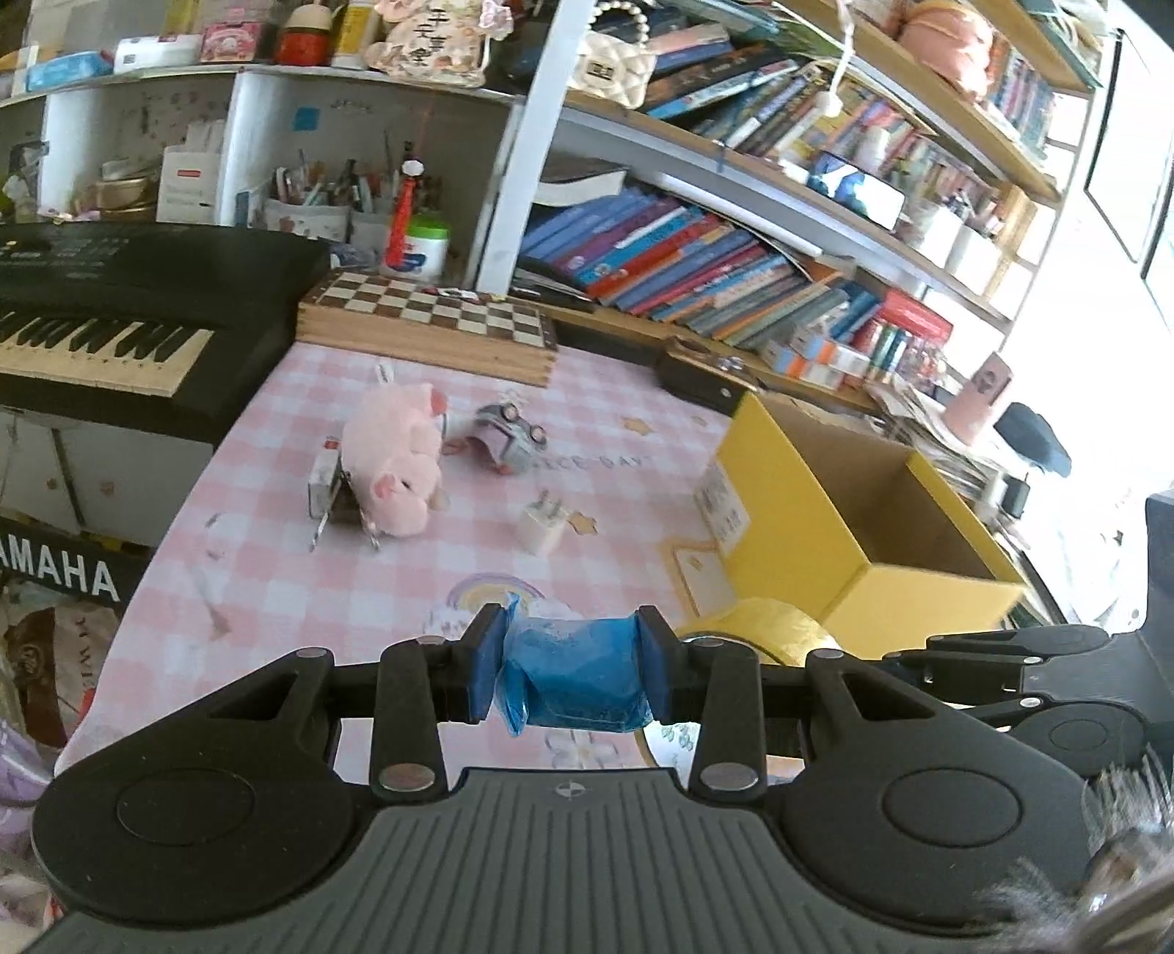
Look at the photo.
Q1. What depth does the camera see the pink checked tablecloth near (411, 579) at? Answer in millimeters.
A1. 332 mm

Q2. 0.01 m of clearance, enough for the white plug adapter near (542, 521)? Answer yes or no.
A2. No

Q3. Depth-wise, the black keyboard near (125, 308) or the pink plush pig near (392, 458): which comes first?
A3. The pink plush pig

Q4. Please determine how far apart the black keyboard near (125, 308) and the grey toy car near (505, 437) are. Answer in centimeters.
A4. 46.0 cm

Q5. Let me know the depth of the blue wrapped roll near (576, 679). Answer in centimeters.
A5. 11.4 cm

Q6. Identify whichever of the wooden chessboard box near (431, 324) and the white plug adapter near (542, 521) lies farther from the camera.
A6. The wooden chessboard box

